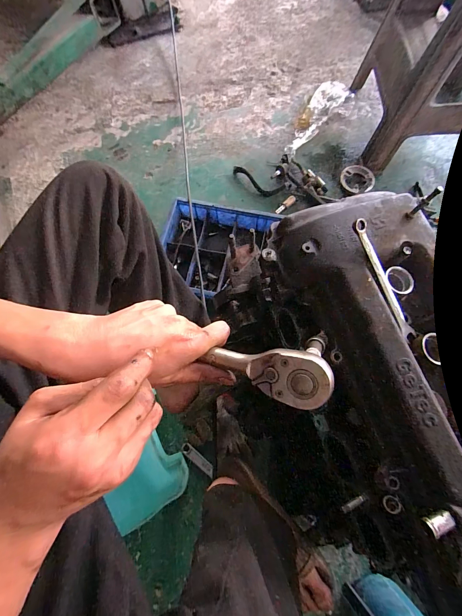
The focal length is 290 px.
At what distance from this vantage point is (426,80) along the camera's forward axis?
879mm

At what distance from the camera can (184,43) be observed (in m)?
1.41

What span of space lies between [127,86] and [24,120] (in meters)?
0.48

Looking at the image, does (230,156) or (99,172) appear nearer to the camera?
(99,172)

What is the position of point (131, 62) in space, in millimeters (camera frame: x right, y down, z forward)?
(-472, -1163, 1393)

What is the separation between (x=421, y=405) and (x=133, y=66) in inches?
69.33

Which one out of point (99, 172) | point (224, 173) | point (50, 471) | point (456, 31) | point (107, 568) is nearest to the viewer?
point (50, 471)

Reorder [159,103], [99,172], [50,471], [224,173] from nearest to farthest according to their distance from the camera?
[50,471] < [99,172] < [224,173] < [159,103]

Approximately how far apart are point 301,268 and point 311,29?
1729mm

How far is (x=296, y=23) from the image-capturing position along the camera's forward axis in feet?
4.82

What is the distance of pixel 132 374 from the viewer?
185mm

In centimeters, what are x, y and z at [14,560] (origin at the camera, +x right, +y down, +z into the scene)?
(-12.9, 15.0, 17.5)

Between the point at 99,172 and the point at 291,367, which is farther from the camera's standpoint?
the point at 99,172

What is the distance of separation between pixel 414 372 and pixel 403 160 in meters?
1.18

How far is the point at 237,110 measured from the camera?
127.6 centimetres

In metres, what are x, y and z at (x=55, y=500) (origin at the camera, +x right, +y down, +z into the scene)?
(-0.098, 0.108, 0.165)

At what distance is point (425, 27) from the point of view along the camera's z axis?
3.107 ft

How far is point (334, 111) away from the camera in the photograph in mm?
1229

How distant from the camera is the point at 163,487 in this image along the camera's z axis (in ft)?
2.33

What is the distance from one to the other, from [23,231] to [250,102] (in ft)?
4.14

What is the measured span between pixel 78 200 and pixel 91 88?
53.26 inches

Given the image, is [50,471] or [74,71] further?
[74,71]

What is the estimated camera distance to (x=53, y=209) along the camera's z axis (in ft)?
1.33
